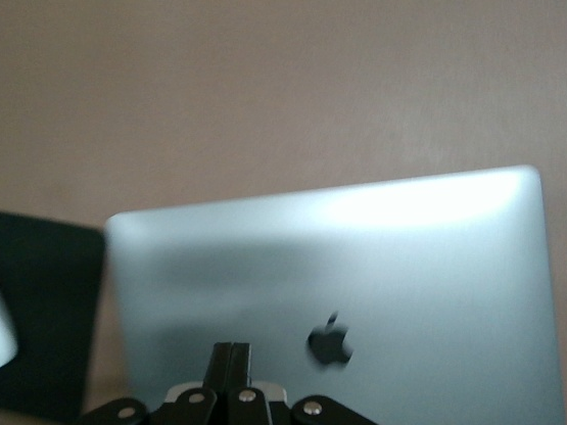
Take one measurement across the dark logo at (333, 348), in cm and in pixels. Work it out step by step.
Physical size ~ 3.3 cm
Endpoints: (319, 326), (344, 365)
Apparent size = sqrt((344 - 319)**2 + (365 - 326)**2) = 46 px
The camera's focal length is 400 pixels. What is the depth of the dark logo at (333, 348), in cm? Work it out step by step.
Distance from the camera = focal length * physical size / apparent size = 400 * 3.3 / 46 = 28.7 cm
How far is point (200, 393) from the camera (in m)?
0.12
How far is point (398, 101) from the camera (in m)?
0.28
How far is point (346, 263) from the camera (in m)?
0.28
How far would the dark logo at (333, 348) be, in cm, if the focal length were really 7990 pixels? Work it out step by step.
Distance from the camera = focal length * physical size / apparent size = 7990 * 3.3 / 46 = 573.2 cm
